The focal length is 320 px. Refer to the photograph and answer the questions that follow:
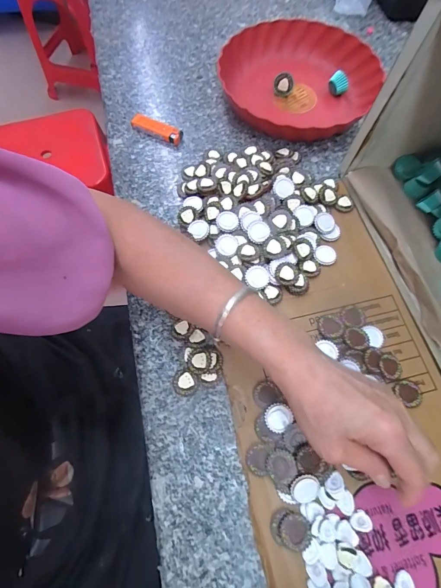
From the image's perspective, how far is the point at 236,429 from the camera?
328mm

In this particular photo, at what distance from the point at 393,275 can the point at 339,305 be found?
7.9 centimetres

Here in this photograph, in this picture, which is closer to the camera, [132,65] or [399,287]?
[399,287]

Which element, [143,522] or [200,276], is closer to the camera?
[200,276]

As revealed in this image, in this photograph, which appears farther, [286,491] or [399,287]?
[399,287]

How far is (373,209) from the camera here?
0.39m

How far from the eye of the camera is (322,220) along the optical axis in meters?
0.41

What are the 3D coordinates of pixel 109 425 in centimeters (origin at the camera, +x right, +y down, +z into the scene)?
(-13.4, 15.9, 38.3)

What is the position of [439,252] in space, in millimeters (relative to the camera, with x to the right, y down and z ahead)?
(268, -51, 387)

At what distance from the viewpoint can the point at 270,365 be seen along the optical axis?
0.792ft

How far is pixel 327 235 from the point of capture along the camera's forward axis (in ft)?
1.32

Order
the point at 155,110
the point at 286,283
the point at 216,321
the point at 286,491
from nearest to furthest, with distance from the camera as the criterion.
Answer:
the point at 216,321
the point at 286,491
the point at 286,283
the point at 155,110

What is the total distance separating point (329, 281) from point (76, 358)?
0.34m

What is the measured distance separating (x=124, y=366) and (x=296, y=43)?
591mm

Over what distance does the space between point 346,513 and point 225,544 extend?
11.5cm

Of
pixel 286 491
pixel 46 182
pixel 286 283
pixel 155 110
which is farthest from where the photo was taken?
pixel 155 110

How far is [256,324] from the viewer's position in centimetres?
24.6

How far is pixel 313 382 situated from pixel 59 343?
0.34 metres

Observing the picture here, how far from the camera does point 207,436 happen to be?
1.074ft

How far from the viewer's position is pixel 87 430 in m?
0.37

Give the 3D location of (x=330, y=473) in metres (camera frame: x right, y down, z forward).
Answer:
(0.104, 0.170, 0.300)

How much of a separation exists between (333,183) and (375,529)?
395 mm

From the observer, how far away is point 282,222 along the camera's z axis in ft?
1.27
